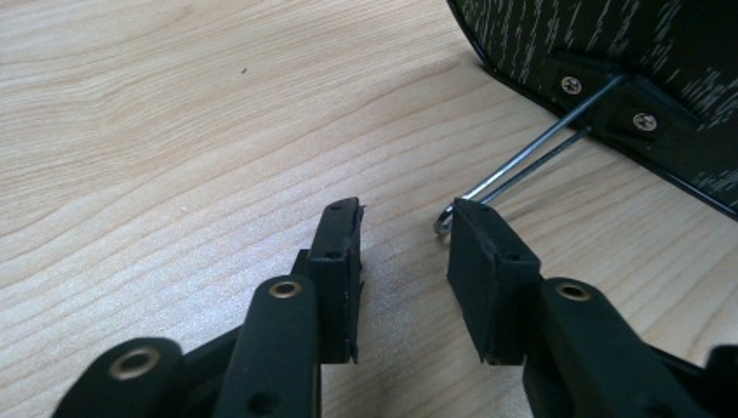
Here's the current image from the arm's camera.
Seen from the camera, the surface at (568, 164) lies at a depth of 130mm.
Seen from the camera, the surface at (293, 58) lies at a depth of 159mm.
Seen from the camera, the surface at (601, 42) lies at a depth of 108mm.
Seen from the camera, the surface at (25, 143) lies at a depth of 135mm.
Seen from the camera, the surface at (249, 337) lies at a depth of 59mm.
Seen from the camera, the surface at (251, 87) lies at a depth of 150mm.
The surface at (263, 370) sits 53mm from the camera.
A string stretched from the surface at (293, 58) to the surface at (25, 143) would measure 103mm.
